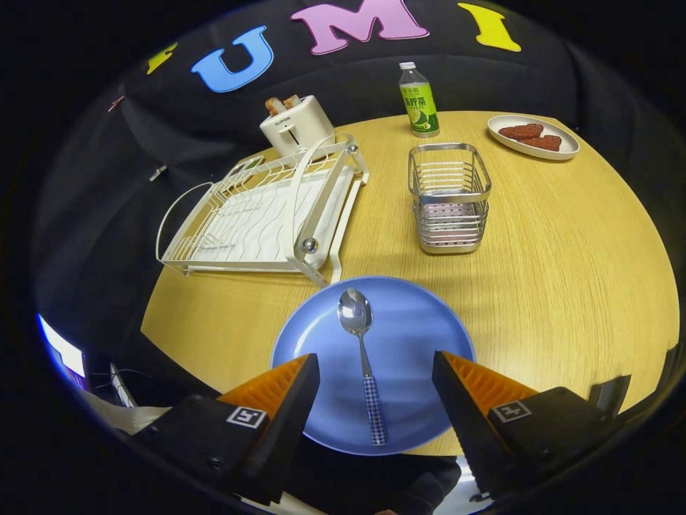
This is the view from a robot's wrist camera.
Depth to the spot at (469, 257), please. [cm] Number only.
22.3

